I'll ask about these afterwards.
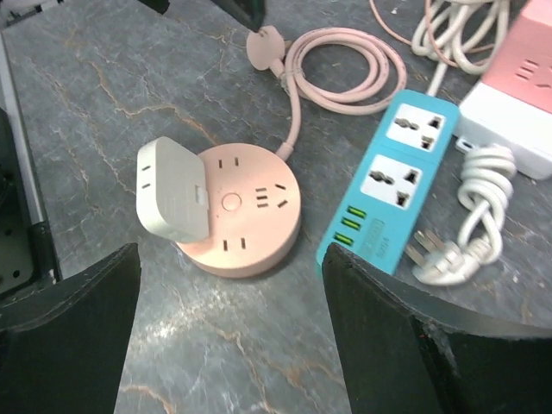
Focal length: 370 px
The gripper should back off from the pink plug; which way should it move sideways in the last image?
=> left
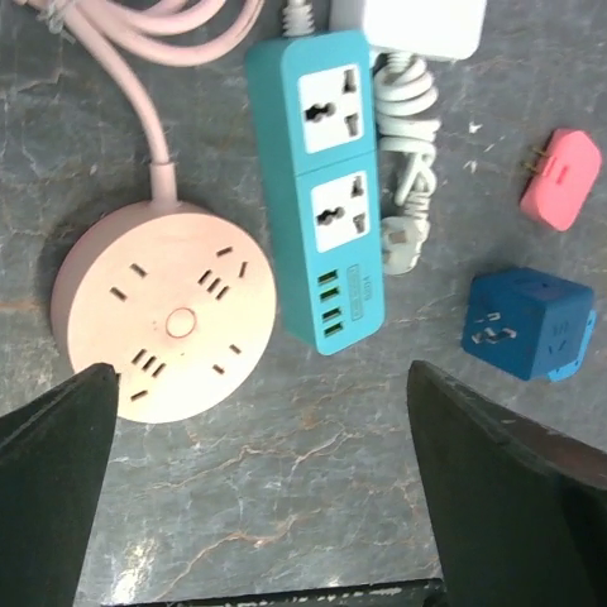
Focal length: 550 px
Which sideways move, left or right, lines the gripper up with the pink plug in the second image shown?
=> right
